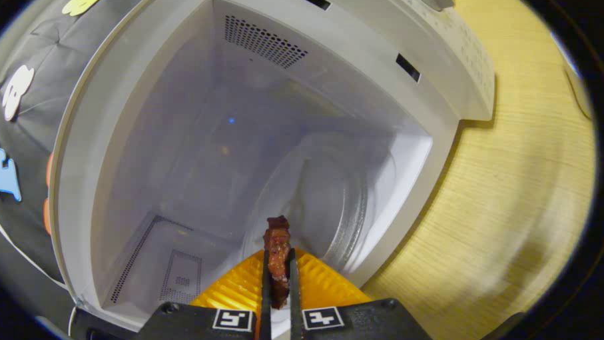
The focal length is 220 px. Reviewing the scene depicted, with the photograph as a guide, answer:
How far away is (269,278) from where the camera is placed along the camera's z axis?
0.312 feet

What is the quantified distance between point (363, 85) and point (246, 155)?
0.265 meters

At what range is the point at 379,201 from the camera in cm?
15.5

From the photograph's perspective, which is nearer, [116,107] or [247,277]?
[116,107]

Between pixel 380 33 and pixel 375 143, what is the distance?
110 millimetres

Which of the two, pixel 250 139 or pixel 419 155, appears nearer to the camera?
pixel 419 155

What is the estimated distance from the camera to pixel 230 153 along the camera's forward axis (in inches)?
13.16

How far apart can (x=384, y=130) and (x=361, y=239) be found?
10.3 cm

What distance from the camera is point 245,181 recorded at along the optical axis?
14.08 inches

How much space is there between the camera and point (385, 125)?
6.20 inches

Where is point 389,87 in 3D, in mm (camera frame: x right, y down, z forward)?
(52, -53, 107)

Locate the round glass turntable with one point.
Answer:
(325,189)

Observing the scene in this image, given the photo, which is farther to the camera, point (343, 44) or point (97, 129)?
point (343, 44)

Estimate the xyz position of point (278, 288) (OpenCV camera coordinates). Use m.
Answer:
(-0.010, 0.072, 0.097)

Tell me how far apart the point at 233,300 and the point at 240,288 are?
0.033ft

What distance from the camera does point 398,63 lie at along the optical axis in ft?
0.334

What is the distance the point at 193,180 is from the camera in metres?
0.329

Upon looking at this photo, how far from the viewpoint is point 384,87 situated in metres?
0.107
